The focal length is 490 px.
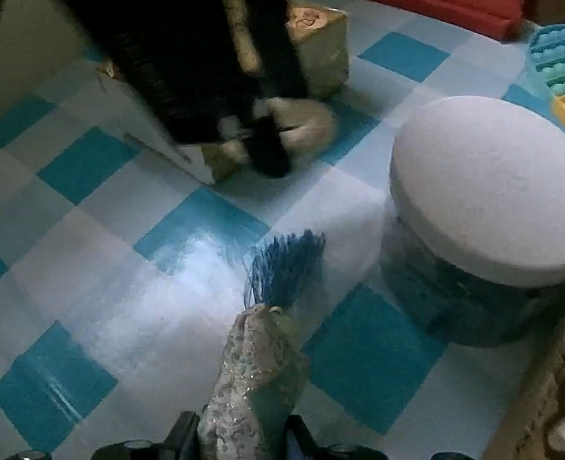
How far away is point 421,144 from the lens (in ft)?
0.638

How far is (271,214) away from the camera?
26.3 cm

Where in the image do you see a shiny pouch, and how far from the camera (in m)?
[252,434], 0.123 m

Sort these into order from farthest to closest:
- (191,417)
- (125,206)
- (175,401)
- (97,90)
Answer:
(97,90) > (125,206) > (175,401) > (191,417)

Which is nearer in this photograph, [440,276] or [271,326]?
[271,326]

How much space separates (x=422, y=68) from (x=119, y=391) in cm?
29.9

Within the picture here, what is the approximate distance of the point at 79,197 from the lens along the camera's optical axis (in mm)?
284

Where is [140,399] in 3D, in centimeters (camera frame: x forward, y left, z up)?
(20.4, 6.5, -7.6)

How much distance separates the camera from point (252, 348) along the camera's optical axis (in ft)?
0.443

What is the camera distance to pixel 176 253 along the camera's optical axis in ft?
0.828

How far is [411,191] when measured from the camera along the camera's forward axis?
18.0 cm

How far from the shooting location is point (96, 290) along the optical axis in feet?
0.793

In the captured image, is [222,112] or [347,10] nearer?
[222,112]

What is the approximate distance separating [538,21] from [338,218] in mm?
639

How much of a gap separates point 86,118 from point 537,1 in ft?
2.194

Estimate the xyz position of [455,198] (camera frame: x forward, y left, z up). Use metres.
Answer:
(0.176, -0.066, 0.014)

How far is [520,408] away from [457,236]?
0.228ft

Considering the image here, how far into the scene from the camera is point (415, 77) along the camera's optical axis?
1.101 feet
